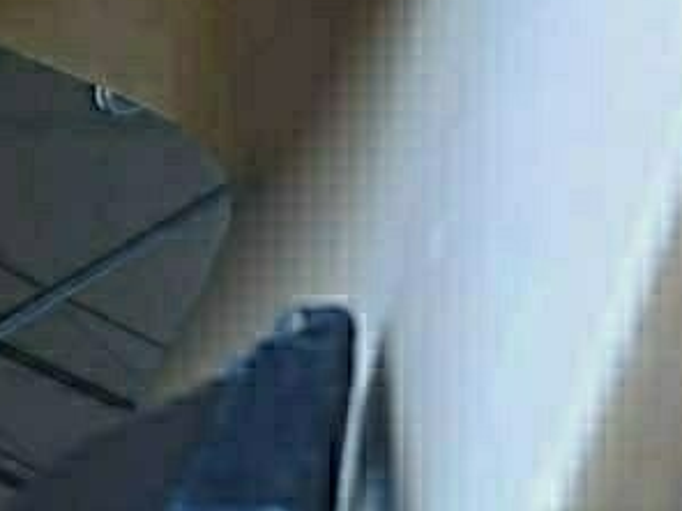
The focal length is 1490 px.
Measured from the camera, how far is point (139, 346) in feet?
4.034

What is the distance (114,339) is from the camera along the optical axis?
1235 mm

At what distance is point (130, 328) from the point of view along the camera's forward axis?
1.217 meters

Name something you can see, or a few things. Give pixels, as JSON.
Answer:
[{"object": "backrest", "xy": [616, 157]}]

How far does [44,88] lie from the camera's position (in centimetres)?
106.9
